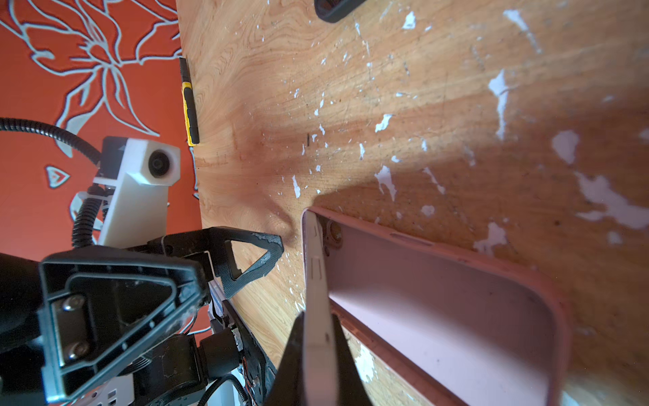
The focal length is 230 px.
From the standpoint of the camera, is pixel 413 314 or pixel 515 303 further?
pixel 413 314

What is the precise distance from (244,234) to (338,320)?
5.84 inches

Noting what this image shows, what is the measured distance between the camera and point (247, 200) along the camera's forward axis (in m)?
0.310

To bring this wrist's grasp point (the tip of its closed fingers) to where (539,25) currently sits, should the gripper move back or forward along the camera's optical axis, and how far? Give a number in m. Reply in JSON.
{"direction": "back", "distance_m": 0.019}

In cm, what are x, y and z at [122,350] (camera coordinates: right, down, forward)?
(-9.4, 6.9, 10.9)

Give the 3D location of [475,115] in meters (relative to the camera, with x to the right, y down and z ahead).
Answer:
(0.064, -0.031, 0.092)

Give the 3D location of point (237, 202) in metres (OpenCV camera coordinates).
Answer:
(-0.121, 0.009, 0.347)

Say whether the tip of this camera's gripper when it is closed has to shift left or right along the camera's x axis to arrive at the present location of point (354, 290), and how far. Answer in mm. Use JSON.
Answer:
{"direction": "right", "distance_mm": 27}

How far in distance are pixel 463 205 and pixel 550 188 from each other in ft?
0.090

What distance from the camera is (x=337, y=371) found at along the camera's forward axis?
64 millimetres

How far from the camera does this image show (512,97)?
0.083 meters

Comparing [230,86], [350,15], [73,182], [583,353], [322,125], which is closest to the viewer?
[583,353]

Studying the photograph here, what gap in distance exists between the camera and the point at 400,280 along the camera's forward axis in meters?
0.126

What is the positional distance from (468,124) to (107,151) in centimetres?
23.3

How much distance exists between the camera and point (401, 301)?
0.128 meters

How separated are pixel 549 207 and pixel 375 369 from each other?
13.6 cm

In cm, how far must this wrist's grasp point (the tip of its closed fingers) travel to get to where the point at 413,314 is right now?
6.1

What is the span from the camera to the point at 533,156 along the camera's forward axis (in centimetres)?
8.0

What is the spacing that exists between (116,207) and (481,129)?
0.740ft

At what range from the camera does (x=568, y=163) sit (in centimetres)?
7.4

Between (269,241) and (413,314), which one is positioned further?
(269,241)

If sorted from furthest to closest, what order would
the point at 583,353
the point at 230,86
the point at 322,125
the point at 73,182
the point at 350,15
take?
the point at 73,182, the point at 230,86, the point at 322,125, the point at 350,15, the point at 583,353

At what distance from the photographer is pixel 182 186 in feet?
2.013

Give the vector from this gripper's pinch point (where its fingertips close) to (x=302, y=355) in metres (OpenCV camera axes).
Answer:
(-0.004, -0.004, -0.024)

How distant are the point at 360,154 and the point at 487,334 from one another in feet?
0.334

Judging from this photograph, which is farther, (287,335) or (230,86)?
(230,86)

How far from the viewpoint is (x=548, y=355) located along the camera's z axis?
0.265 feet
